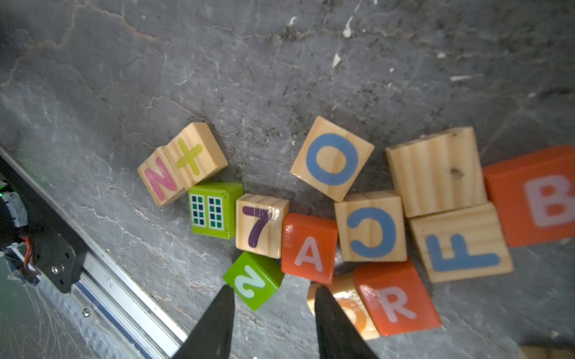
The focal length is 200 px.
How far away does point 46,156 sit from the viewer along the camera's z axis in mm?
198

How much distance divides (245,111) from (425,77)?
92 mm

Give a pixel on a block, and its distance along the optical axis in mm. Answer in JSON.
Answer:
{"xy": [309, 248], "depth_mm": 109}

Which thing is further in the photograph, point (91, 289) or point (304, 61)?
point (91, 289)

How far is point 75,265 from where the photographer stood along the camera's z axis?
203mm

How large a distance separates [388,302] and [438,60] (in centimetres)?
10.8

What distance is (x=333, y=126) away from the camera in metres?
0.094

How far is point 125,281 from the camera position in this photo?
194mm

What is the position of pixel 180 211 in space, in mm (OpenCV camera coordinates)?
(-74, 23, 154)

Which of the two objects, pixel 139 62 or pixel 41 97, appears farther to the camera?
pixel 41 97

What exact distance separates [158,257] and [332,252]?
0.491 ft

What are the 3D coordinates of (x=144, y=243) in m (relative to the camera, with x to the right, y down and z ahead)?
(-0.115, 0.052, 0.175)

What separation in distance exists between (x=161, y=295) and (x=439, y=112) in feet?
0.771

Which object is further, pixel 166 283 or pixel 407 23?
pixel 166 283

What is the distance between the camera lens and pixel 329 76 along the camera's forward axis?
0.338 feet

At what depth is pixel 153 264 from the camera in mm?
176

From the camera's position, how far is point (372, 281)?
0.334 feet

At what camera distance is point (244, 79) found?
11.8cm
